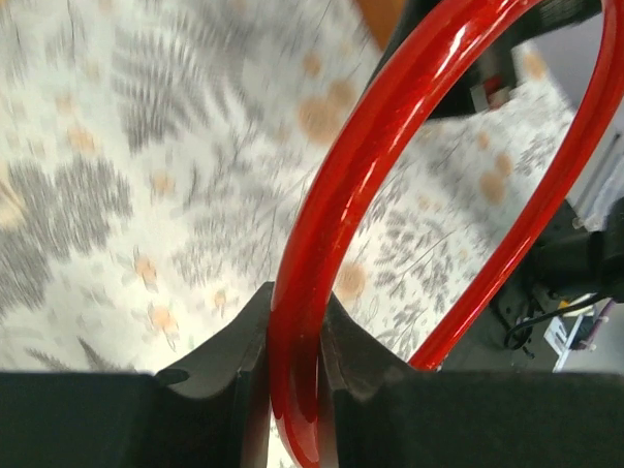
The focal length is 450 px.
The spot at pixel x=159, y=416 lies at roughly 3.7 cm from the camera.
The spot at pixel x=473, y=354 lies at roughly 42.2 cm from the camera.
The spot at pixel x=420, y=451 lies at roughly 3.1 cm from the camera.
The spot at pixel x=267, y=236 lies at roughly 34.5 cm from the camera.
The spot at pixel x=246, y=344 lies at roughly 9.0 cm from the camera.
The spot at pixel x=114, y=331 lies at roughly 27.8 cm from the camera.
